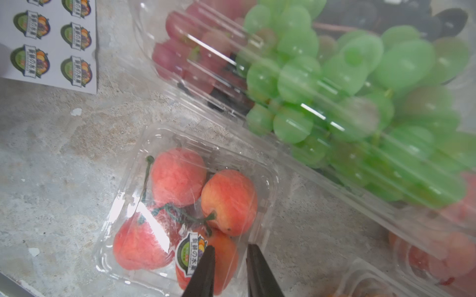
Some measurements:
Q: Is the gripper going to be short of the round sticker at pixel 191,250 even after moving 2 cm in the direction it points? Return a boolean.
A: False
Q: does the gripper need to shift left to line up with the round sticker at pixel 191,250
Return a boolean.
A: True
